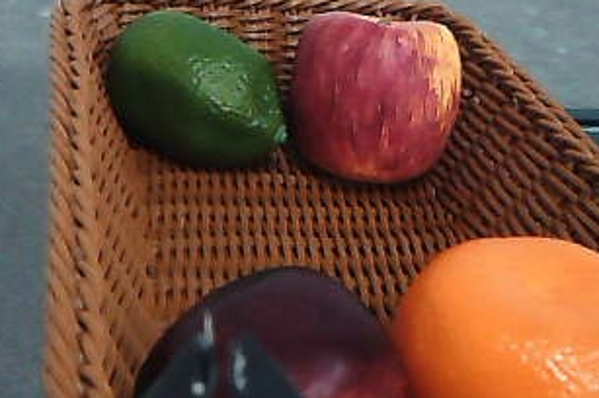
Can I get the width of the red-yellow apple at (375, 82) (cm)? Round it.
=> 7
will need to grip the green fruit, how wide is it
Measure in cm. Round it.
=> 6
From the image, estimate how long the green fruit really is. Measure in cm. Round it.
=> 8
